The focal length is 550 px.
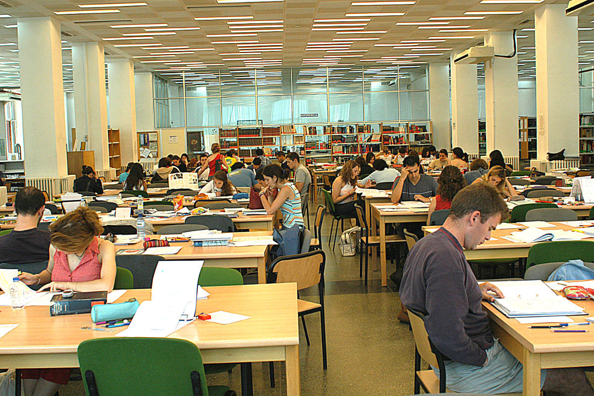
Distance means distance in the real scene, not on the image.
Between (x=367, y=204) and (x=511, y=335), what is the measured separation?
539cm

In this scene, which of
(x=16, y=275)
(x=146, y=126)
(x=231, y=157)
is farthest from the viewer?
(x=146, y=126)

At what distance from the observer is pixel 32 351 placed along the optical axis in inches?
87.4

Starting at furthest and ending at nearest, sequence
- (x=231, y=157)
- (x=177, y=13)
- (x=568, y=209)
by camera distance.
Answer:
1. (x=231, y=157)
2. (x=177, y=13)
3. (x=568, y=209)

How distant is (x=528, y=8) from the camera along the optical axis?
11.5 meters

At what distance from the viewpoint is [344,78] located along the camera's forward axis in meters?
20.1

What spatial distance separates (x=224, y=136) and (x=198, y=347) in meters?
17.3

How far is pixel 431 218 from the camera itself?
17.4ft

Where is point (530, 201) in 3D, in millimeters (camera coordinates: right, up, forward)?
(2627, -42, 6160)

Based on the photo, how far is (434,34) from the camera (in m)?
14.0

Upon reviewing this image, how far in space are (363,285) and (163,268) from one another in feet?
12.4

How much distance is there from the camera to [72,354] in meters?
2.27

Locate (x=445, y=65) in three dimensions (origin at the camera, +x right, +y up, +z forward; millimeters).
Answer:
(5330, 4744, 19609)

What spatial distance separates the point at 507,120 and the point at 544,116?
2.70 meters

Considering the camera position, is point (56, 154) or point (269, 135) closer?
point (56, 154)

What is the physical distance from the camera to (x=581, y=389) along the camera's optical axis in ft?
8.52

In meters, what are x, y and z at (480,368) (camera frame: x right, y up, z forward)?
(0.81, -0.75, 2.42)

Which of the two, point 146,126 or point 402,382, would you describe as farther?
point 146,126

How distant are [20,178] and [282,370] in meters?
13.3

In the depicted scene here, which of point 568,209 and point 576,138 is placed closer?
point 568,209

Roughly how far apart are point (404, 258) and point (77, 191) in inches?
223

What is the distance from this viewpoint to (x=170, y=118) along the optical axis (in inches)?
779

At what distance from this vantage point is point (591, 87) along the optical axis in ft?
71.2
